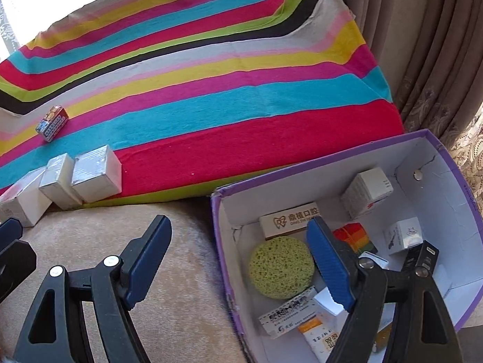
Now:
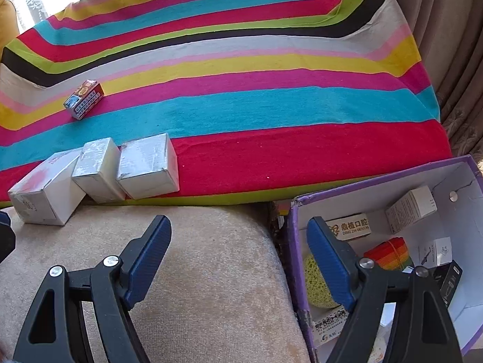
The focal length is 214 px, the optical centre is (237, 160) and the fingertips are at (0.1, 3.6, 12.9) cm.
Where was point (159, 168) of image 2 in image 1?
[99, 173]
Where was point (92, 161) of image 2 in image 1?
[53, 173]
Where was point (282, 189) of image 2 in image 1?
[205, 183]
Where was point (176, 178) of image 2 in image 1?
[117, 181]
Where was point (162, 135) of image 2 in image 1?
[105, 146]
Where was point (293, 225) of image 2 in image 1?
[213, 214]
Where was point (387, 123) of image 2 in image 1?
[322, 109]
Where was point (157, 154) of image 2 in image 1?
[99, 161]
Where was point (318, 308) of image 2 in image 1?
[272, 299]
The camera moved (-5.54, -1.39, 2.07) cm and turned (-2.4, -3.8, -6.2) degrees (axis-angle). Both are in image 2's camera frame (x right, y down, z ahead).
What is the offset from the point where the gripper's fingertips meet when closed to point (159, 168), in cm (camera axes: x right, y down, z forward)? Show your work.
In image 1: (99, 173)
Lens distortion: too large to triangulate
Depth ~ 15.0 cm
Right of the camera ~ -5.8 cm
Down from the camera ~ 0.6 cm
Offset = (right, down, depth) - fingertips = (-5.8, 0.6, 15.0) - (0.1, 3.6, 12.9) = (-5.9, -3.0, 2.1) cm
Between the fingers? no
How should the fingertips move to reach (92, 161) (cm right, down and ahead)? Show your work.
In image 1: (53, 173)
Lens distortion: too large to triangulate
Depth ~ 14.6 cm
Right of the camera ~ -11.9 cm
Down from the camera ~ 0.0 cm
Offset = (right, down, depth) - fingertips = (-11.9, 0.0, 14.6) - (0.1, 3.6, 12.9) = (-12.0, -3.6, 1.7) cm
Between the fingers? no
